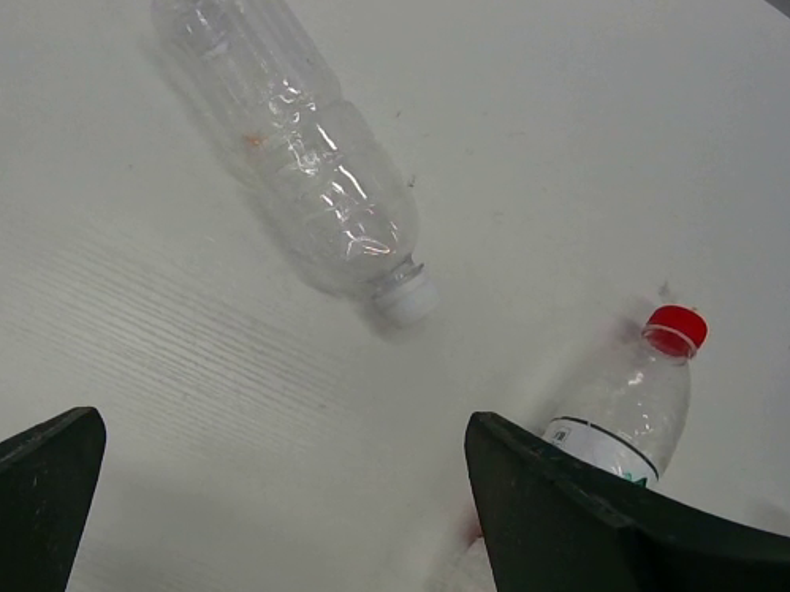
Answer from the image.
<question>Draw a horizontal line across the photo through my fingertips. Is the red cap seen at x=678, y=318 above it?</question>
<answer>Yes.</answer>
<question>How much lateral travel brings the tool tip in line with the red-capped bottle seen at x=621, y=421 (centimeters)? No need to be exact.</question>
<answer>17 centimeters right.</answer>
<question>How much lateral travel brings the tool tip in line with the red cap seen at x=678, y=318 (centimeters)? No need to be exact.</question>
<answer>22 centimeters right.</answer>
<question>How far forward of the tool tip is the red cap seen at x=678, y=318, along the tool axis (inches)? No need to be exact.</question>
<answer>Around 6 inches to go.</answer>
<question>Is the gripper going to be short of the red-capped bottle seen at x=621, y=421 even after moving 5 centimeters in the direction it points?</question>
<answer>Yes</answer>
